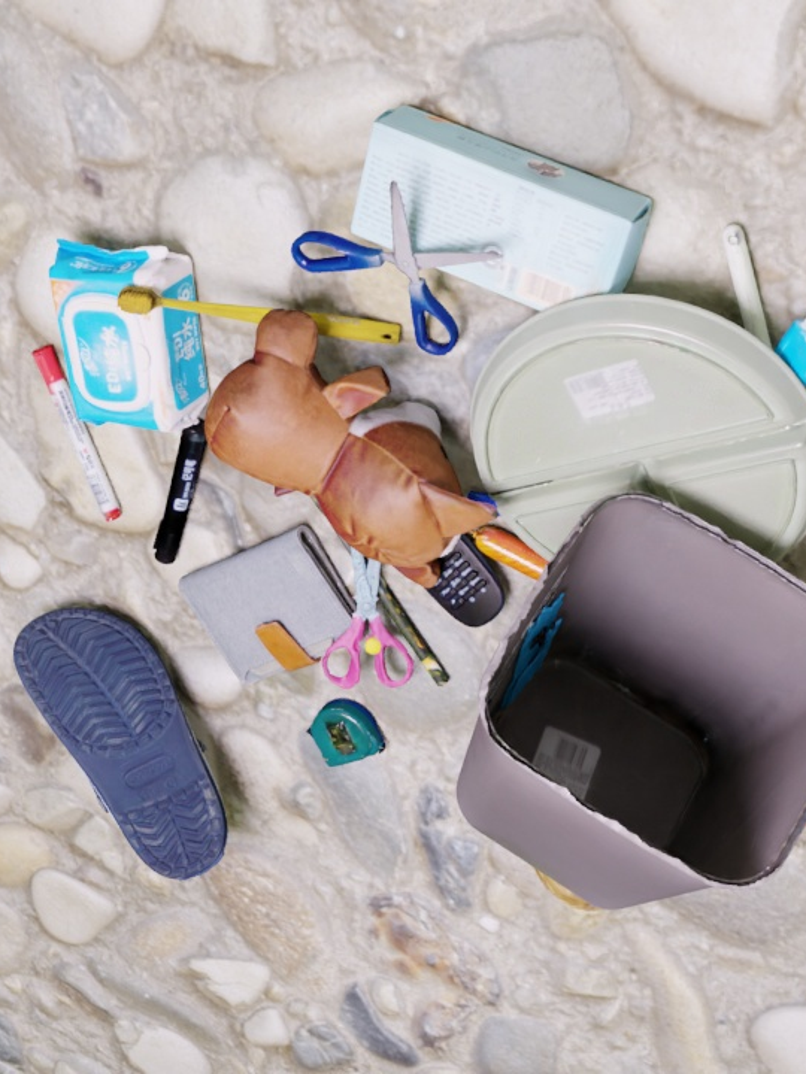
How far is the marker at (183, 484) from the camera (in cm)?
105.3
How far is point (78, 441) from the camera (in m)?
1.056
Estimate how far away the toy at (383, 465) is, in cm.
91.9
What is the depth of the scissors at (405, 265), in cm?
85.5
